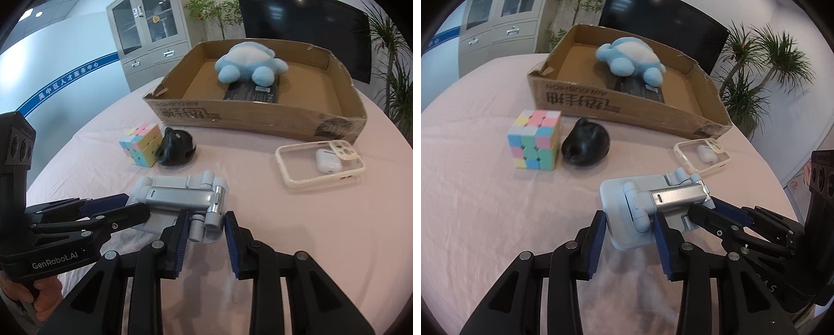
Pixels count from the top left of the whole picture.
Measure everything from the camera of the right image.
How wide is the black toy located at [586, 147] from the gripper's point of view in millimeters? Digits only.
52

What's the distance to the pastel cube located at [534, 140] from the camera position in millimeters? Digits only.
141

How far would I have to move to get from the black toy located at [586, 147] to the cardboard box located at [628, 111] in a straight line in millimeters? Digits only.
109

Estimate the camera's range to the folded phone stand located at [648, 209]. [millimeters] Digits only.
128

